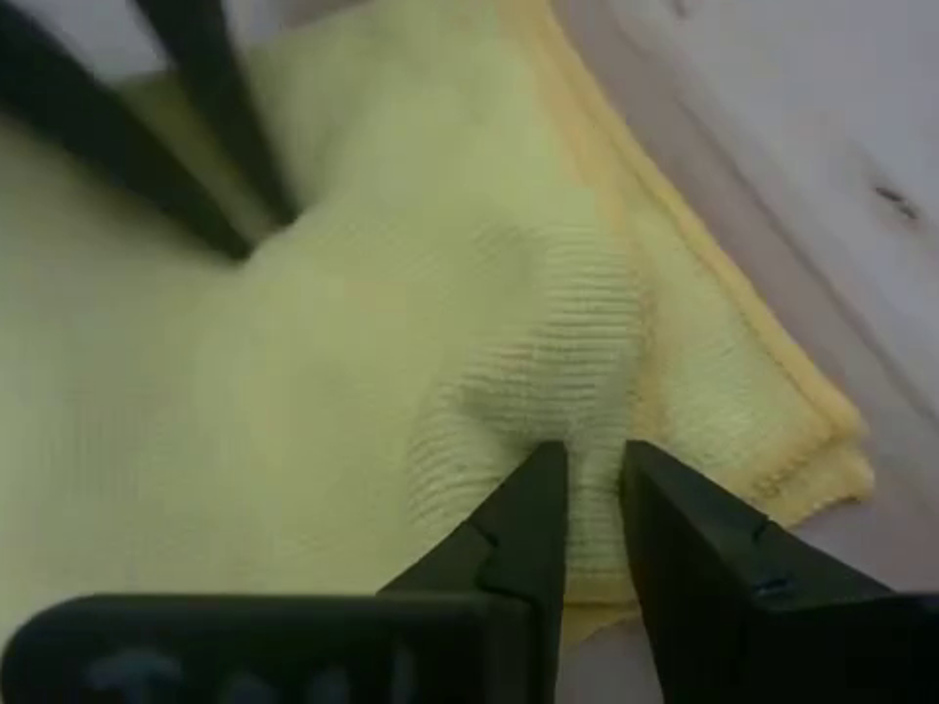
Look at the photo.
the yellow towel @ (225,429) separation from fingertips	73 mm.
